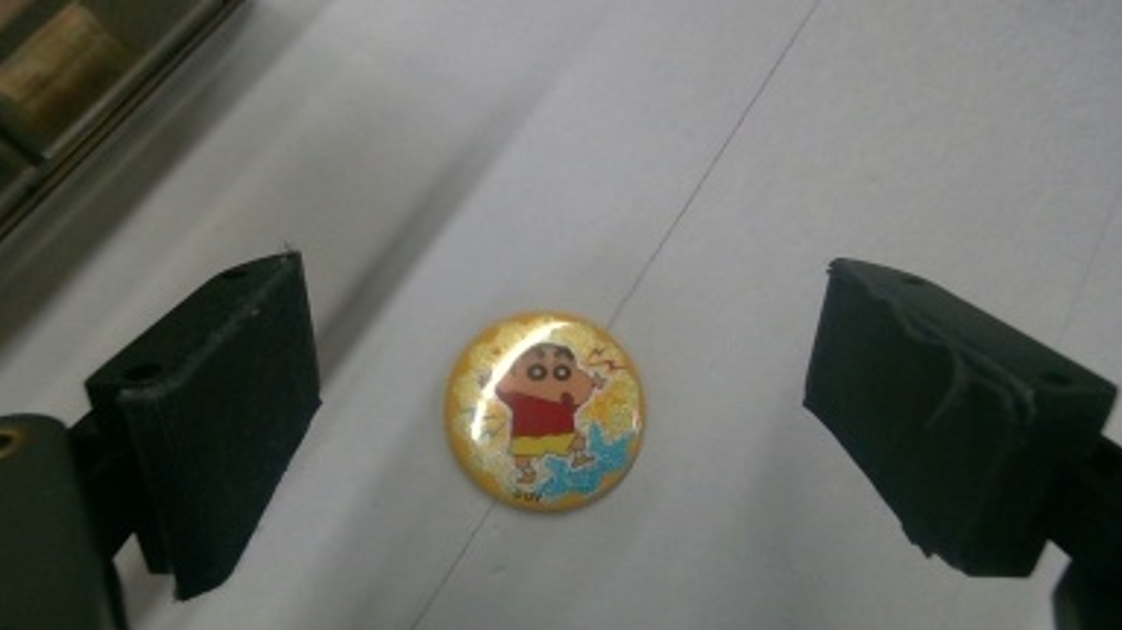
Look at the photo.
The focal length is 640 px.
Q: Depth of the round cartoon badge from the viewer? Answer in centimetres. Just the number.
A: 14.1
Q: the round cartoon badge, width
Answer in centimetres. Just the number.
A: 4.3
